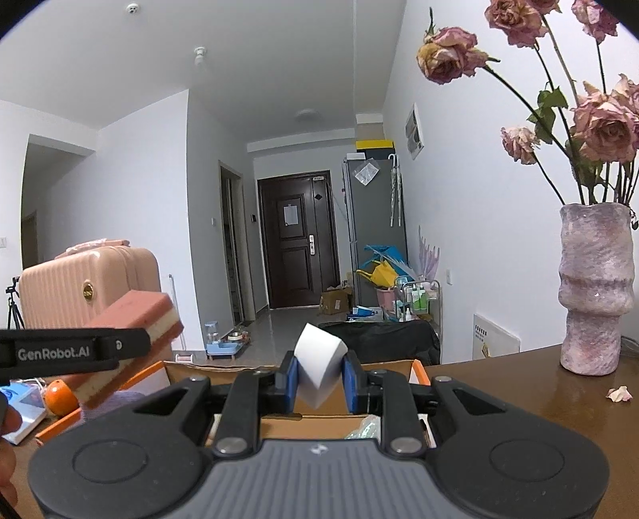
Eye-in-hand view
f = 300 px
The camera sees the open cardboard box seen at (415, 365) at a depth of 11.3 inches.
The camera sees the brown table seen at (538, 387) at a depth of 11.7 inches.
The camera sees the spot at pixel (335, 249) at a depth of 180.6 inches.
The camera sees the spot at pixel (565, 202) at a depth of 21.2 inches.
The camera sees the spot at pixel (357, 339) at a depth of 43.0 inches.
